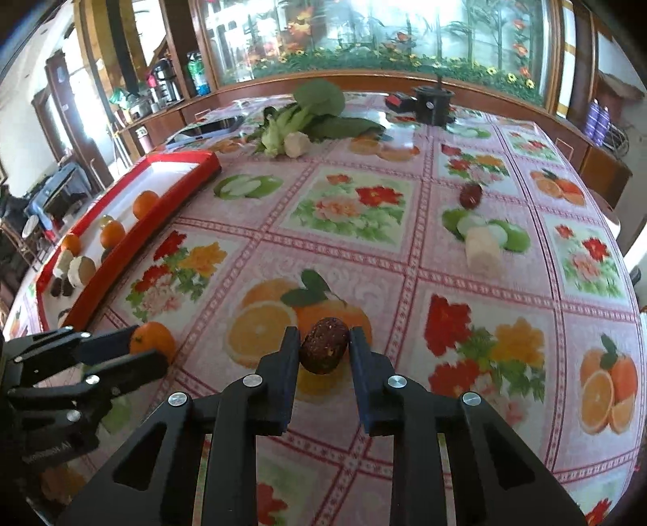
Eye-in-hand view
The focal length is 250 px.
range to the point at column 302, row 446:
4.1 inches
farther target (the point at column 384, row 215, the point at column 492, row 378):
the point at column 384, row 215
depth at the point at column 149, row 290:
7.0 inches
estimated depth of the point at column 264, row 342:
5.6 inches
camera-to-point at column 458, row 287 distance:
5.8 inches
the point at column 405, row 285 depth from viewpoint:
6.1 inches
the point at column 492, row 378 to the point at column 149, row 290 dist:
10.2 inches
